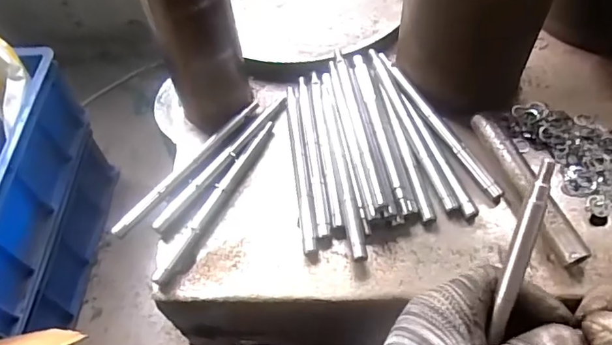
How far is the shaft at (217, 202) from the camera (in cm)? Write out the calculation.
Opposite edges: (272, 121), (151, 279)
Physical size ≈ 16.0 cm
Apparent size = √((272 - 151)² + (279 - 121)²) = 199 px
Focal length ≈ 520 px
Depth = focal length · physical size / apparent size = 520 · 16.0 / 199 = 41.8 cm
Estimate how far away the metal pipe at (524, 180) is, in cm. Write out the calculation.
Opposite edges: (482, 115), (579, 263)
Physical size ≈ 13.8 cm
Apparent size = √((579 - 482)² + (263 - 115)²) = 177 px
Depth = focal length · physical size / apparent size = 520 · 13.8 / 177 = 40.5 cm
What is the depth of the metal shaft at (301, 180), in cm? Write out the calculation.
Opposite edges: (292, 86), (310, 253)
Physical size ≈ 14.0 cm
Apparent size = √((310 - 292)² + (253 - 86)²) = 168 px
Depth = focal length · physical size / apparent size = 520 · 14.0 / 168 = 43.3 cm
